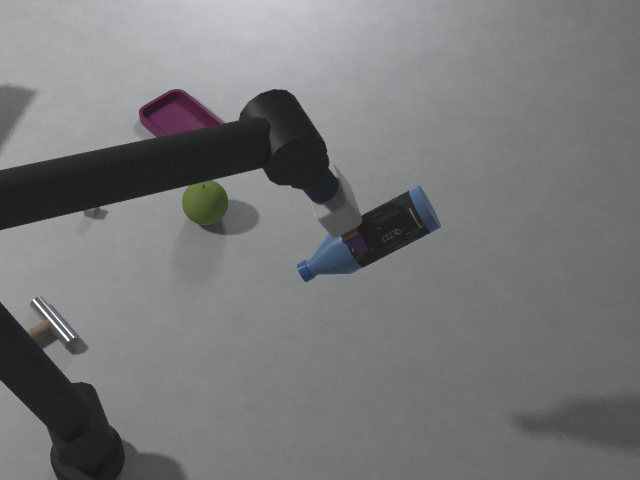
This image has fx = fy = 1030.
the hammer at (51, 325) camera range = 172 cm
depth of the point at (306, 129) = 126 cm
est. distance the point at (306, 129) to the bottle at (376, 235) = 24 cm
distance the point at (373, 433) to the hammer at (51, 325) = 57 cm
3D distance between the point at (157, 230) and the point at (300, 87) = 47 cm
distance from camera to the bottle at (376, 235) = 144 cm
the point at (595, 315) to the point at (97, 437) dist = 87 cm
